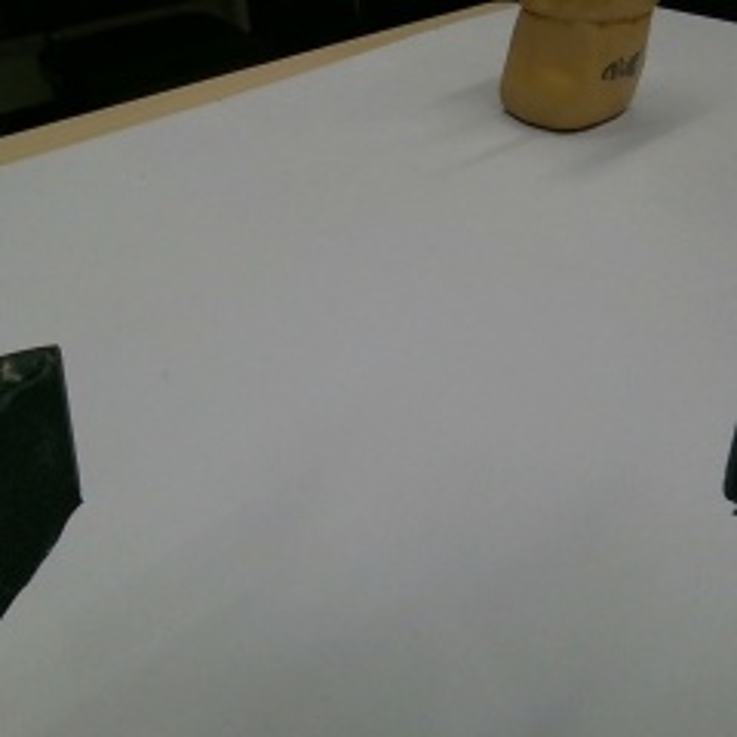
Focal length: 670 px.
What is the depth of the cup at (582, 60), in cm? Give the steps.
Actual size ≈ 7.5 cm
Opposite edges: (511, 47), (640, 72)
Size in the image = √((640 − 511)² + (72 − 47)²) = 131 px
Depth = focal length × actual size ÷ size in the image = 670 × 7.5 ÷ 131 = 38.4 cm
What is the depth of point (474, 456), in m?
0.211
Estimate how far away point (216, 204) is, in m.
0.340
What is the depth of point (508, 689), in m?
0.158
